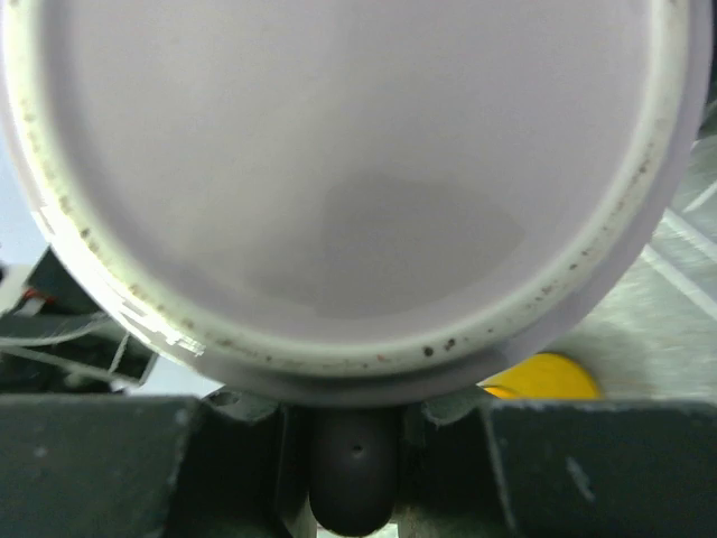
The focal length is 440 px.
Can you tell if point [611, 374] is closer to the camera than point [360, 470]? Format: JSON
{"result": false}
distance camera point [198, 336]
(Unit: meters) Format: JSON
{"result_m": 0.067}
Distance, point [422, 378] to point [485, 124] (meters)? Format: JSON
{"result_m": 0.042}
